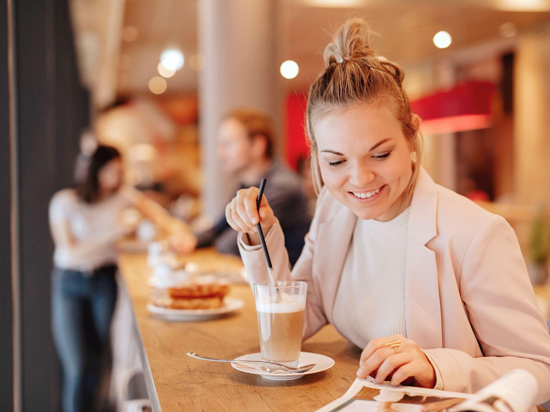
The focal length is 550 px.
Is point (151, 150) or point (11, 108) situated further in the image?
point (151, 150)

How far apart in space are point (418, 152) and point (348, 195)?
0.68 feet

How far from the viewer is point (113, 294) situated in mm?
3770

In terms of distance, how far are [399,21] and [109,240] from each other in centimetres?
522

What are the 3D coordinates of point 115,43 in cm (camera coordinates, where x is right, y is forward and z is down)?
(-252, 863, -257)

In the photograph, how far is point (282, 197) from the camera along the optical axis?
9.97 ft

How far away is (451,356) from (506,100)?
8396 millimetres

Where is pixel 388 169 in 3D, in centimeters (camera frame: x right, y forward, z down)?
(25, 121, -8)

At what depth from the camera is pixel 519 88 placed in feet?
27.0

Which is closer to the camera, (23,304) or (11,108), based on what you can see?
(11,108)

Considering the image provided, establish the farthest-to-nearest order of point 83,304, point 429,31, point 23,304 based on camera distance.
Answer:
point 429,31 > point 83,304 > point 23,304

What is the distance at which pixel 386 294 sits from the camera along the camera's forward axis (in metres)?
1.31

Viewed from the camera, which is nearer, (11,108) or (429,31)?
(11,108)

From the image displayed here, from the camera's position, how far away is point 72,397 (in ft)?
11.3

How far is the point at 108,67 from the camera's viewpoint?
402 inches

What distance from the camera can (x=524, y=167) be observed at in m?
8.18

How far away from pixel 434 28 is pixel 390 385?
756 centimetres

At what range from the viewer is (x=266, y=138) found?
341cm

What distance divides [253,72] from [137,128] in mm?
9115

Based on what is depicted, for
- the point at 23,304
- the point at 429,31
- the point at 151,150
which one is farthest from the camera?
the point at 151,150

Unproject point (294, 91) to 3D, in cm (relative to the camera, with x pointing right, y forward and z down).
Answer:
(6, 171, -36)

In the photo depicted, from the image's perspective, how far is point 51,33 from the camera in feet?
12.2

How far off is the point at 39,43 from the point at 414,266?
202cm
